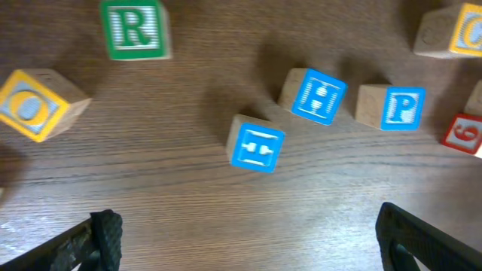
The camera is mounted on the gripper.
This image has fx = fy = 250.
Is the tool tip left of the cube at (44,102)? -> no
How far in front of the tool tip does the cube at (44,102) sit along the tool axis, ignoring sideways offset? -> ~5.8 cm
